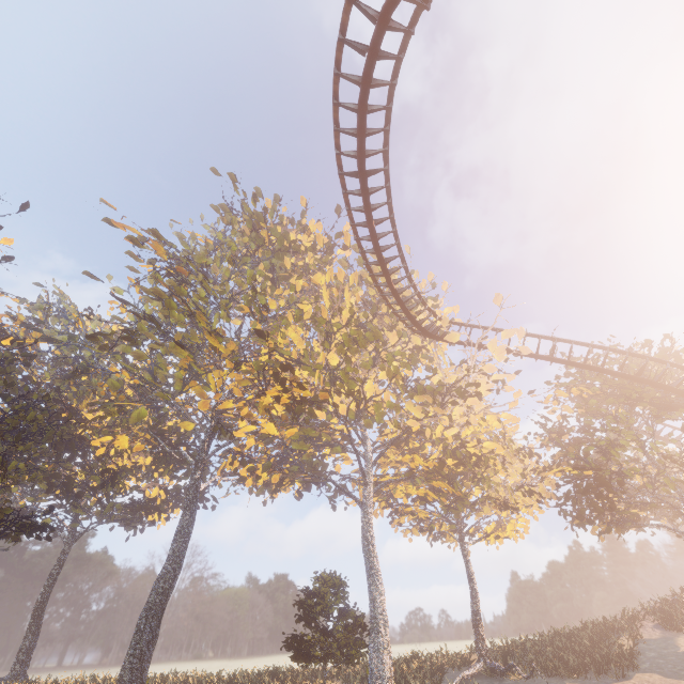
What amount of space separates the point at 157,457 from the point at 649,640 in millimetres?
42418

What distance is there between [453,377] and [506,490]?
10.4 m

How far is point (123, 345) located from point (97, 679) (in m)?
24.2

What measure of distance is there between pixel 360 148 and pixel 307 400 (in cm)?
1549

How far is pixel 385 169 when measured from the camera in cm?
1527

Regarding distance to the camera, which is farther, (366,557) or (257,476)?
(257,476)

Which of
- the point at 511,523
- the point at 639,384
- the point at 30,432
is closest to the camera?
the point at 30,432

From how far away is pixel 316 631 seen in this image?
20.0m

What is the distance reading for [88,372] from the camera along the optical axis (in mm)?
26125

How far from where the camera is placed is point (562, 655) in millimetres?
23844

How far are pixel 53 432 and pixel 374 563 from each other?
864 inches

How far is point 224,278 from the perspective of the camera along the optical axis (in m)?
31.8

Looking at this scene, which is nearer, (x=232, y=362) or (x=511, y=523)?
(x=232, y=362)

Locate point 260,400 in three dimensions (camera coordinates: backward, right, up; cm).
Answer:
(-2430, -581, -414)

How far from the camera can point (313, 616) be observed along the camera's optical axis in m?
20.6

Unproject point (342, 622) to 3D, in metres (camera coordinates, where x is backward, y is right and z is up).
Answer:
(-19.20, 0.03, -15.75)

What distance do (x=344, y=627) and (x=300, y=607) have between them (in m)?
2.71

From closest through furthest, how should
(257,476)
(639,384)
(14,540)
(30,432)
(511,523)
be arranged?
(14,540), (30,432), (639,384), (257,476), (511,523)

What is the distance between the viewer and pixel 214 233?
33.6 m

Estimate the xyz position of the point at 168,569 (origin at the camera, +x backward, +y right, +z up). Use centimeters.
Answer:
(-2112, -1073, -1403)

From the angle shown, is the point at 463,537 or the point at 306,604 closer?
the point at 306,604

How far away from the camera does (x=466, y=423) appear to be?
29594 millimetres

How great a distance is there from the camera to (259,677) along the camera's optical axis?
78.0 feet
